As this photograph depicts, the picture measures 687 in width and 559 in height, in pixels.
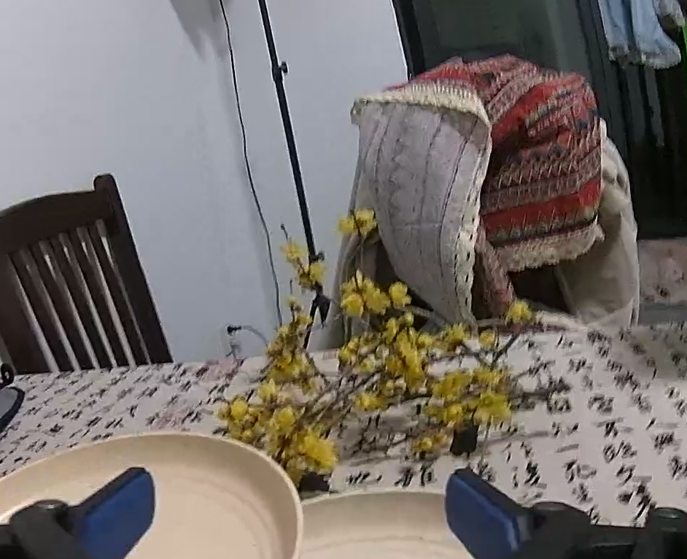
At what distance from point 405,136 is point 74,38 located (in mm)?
729

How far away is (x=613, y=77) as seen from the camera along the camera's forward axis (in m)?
1.610

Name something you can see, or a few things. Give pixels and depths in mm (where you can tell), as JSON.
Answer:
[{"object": "draped chair", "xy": [491, 187]}, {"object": "yellow flower branch", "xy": [375, 376], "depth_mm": 340}, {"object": "raised-looking cream plate", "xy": [222, 522], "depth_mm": 230}]

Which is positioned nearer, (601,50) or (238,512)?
(238,512)

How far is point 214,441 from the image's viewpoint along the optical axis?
0.262 meters

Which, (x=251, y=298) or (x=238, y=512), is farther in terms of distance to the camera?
(x=251, y=298)

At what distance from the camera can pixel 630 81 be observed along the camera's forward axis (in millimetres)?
2272

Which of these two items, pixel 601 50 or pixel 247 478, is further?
pixel 601 50

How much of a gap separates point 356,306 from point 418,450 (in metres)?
0.092

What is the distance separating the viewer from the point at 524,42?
165.2 centimetres

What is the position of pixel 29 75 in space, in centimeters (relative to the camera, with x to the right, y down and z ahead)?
(-57.1, -40.2, 84.2)

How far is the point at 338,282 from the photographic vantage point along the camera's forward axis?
1142mm

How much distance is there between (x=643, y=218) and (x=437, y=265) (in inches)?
105.80

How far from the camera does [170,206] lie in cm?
132.3

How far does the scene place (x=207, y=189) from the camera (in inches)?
60.47

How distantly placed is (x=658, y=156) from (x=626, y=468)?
3.006m

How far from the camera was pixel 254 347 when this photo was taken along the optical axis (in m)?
1.650

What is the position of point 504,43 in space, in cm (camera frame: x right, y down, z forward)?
(54.9, -80.9, 166.4)
